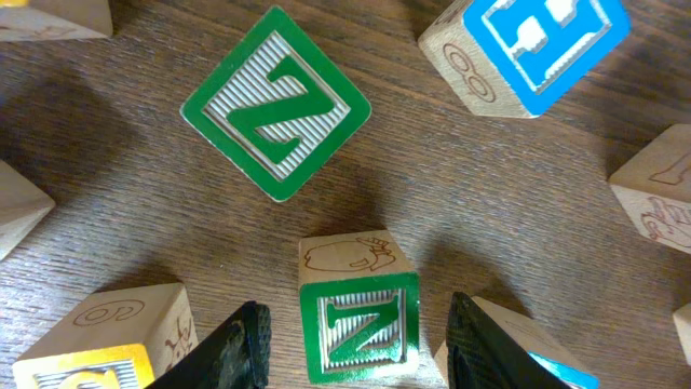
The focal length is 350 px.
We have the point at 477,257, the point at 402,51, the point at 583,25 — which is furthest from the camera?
the point at 477,257

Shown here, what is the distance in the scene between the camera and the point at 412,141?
0.110m

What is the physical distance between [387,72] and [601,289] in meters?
0.116

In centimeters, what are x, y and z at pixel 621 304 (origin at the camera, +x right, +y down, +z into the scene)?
(10.8, 4.3, 13.6)

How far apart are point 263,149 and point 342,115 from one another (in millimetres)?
19

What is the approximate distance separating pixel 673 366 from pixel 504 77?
0.520 ft

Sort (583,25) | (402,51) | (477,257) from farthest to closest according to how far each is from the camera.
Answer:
(477,257)
(402,51)
(583,25)

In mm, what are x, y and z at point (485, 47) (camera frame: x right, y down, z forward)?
(30, -32, 76)

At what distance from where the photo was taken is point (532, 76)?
7.9cm

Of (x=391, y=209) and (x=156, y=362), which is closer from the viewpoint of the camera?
(x=156, y=362)

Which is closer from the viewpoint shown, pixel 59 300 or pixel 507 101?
pixel 507 101

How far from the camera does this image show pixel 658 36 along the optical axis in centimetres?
11.2

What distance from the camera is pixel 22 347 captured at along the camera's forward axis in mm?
111

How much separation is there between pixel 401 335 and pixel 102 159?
0.097 metres

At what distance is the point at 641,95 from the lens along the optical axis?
0.116 metres

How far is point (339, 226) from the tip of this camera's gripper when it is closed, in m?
0.030

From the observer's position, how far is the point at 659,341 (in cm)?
14.3

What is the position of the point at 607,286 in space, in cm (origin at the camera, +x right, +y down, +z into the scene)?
(10.0, 3.5, 13.3)

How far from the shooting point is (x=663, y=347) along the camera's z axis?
0.144m

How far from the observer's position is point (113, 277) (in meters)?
0.109

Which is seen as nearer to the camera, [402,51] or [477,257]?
[402,51]

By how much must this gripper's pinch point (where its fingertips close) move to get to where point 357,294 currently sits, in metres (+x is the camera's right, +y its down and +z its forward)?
(0.004, -0.010, -0.010)

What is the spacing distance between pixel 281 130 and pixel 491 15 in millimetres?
51

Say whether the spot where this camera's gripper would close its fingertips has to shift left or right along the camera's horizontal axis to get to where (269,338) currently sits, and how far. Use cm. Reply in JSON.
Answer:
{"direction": "left", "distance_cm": 1.7}

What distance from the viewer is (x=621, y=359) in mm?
143

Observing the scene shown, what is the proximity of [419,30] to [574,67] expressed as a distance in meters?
0.043

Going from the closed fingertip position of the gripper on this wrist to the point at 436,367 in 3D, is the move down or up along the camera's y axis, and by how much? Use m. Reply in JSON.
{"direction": "down", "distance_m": 0.032}
